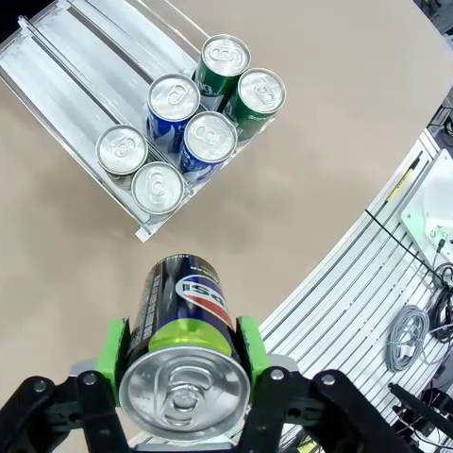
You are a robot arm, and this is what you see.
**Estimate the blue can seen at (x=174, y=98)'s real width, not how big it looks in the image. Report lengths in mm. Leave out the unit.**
43

